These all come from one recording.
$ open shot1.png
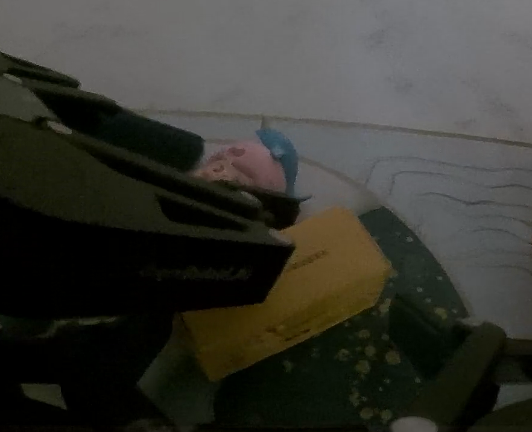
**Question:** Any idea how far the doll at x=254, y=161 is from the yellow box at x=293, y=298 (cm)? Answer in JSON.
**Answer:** {"estimate_cm": 6.5}

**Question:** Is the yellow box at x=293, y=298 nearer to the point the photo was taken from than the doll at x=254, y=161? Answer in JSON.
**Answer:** {"estimate": true}

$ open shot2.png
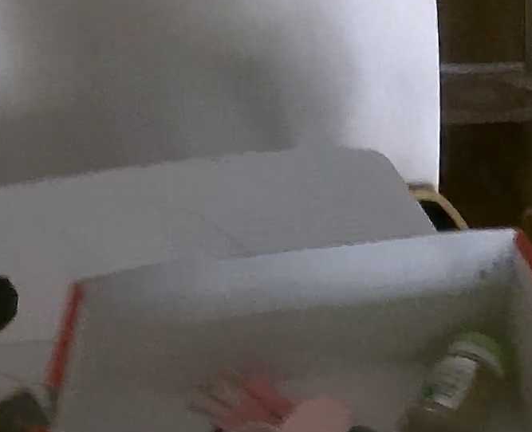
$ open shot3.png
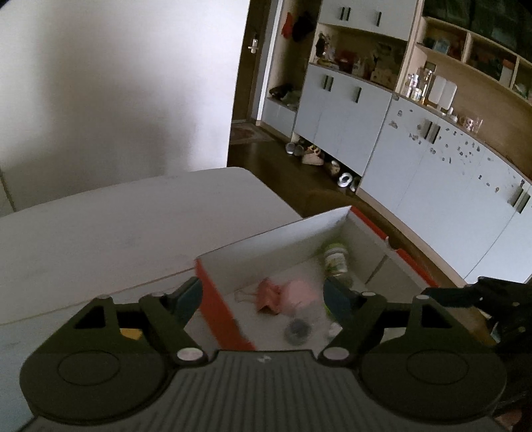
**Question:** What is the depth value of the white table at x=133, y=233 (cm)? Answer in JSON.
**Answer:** {"estimate_cm": 41.1}

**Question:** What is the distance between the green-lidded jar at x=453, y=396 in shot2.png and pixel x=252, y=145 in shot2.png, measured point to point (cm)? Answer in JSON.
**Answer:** {"estimate_cm": 110.9}

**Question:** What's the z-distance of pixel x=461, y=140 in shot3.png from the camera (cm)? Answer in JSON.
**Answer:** {"estimate_cm": 117.9}

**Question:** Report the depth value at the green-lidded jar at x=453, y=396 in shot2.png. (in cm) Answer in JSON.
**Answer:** {"estimate_cm": 31.5}

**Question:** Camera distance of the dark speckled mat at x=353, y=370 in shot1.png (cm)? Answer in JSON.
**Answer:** {"estimate_cm": 15.3}

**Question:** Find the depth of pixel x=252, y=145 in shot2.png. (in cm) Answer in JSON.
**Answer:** {"estimate_cm": 138.4}

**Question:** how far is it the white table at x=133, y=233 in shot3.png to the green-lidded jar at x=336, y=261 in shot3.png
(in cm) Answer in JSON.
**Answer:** {"estimate_cm": 36.0}

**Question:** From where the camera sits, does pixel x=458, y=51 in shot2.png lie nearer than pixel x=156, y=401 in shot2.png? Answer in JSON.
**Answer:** {"estimate": false}

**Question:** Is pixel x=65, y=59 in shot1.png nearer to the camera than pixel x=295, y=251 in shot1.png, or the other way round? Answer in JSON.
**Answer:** {"estimate": "pixel x=295, y=251 in shot1.png"}

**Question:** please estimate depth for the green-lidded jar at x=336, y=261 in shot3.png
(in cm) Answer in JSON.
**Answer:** {"estimate_cm": 38.7}

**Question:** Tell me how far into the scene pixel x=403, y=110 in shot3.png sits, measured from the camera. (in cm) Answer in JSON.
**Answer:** {"estimate_cm": 148.1}

